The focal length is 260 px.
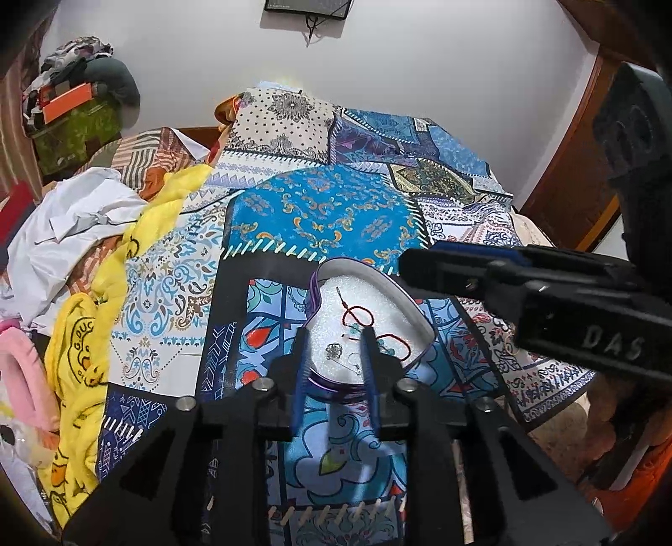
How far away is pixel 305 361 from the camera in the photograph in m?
0.100

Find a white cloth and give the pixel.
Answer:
[84, 217]

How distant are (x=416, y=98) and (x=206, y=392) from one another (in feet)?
5.374

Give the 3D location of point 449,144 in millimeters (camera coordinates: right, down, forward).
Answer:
(360, -406, 699)

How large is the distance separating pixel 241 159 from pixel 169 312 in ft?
1.223

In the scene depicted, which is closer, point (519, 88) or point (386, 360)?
point (386, 360)

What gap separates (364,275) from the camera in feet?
0.668

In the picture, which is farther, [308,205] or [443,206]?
[443,206]

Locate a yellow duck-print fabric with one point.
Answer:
[84, 366]

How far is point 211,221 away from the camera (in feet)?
0.740

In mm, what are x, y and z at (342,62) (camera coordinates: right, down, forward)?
(29, -1098, 1035)

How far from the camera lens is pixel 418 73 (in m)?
1.096

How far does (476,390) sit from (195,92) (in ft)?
5.304

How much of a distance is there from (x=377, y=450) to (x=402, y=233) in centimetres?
22.3

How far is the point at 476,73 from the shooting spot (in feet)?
3.485

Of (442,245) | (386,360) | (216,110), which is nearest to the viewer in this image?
(386,360)

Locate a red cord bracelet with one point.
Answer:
(357,316)

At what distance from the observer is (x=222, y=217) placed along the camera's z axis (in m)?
0.230

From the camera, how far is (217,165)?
17.23 inches

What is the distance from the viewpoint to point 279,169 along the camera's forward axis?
46.9 cm

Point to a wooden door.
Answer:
(567, 167)
